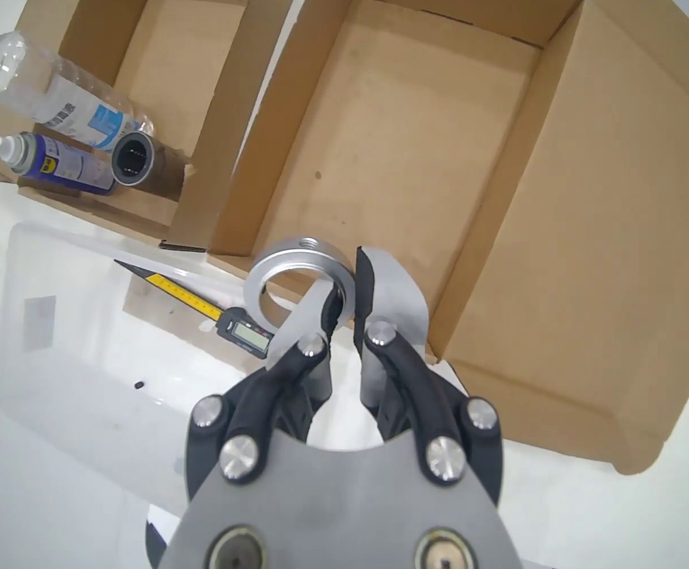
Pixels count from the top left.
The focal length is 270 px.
Along the viewing direction, how far away is the point at (x=366, y=23)? Give it in millimetres. Just the number. Answer: 259
Report the depth difference of the point at (x=428, y=289) with respect to the point at (x=400, y=408). Give it in millimetres. Just the number. Answer: 189
Need to know the nearer one: the point at (x=318, y=46) or the point at (x=565, y=179). Answer: point at (x=565, y=179)
